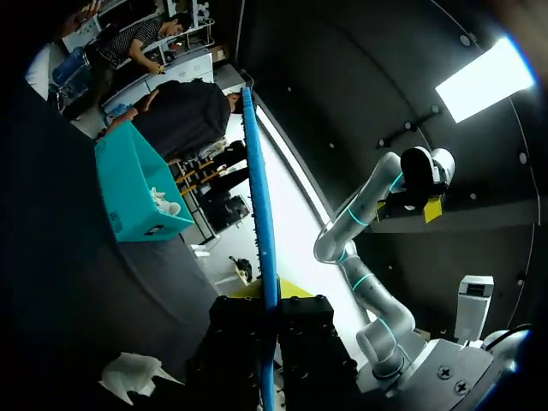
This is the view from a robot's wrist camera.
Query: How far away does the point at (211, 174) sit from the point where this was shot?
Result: Approximately 2.48 m
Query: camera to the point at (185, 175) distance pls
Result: Approximately 2.50 m
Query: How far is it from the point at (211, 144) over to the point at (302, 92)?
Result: Approximately 2.62 m
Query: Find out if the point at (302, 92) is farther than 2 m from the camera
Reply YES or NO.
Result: YES
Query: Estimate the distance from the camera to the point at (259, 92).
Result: Approximately 3.19 m
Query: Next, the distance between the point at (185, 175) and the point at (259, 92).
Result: Approximately 2.32 m
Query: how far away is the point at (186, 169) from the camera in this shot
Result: Approximately 2.69 m
